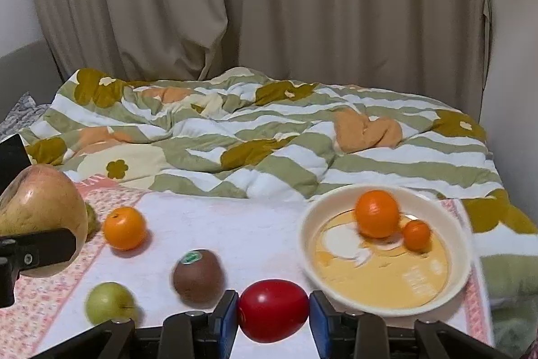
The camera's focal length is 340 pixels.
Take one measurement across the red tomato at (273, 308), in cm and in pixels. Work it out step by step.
Actual size ≈ 2.7 cm
Edge pixels: (273, 279), (273, 342)
Size in pixels = 342 − 279 = 63 px
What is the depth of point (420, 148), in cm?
88.9
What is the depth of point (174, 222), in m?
0.449
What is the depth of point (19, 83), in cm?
120.8
